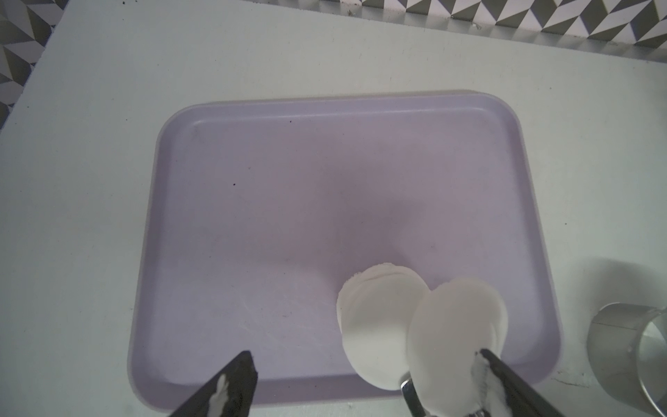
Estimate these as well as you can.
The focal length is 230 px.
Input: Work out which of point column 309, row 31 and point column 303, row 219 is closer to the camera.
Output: point column 303, row 219
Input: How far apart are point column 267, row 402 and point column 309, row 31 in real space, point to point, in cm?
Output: 33.7
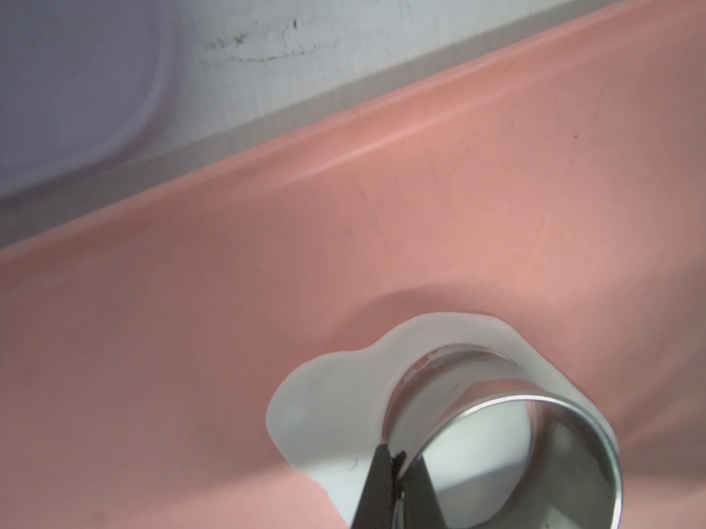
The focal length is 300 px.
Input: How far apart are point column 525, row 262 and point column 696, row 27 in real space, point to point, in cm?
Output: 10.6
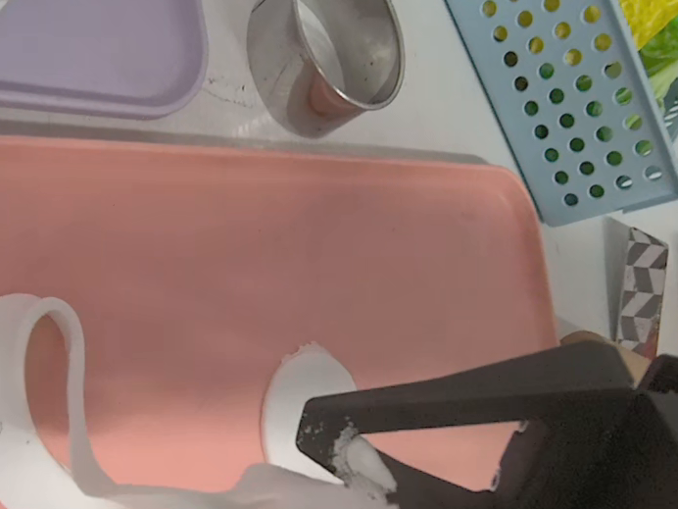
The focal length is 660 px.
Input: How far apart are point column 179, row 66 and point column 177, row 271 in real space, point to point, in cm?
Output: 8.9
